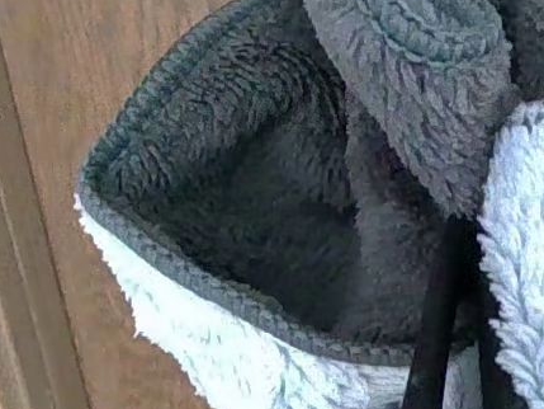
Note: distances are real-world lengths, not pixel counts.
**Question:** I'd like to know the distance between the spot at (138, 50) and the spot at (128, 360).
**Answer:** ~0.202 m

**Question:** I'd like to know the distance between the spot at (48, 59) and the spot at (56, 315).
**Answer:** ~0.155 m

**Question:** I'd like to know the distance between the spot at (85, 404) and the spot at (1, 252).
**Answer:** ~0.135 m

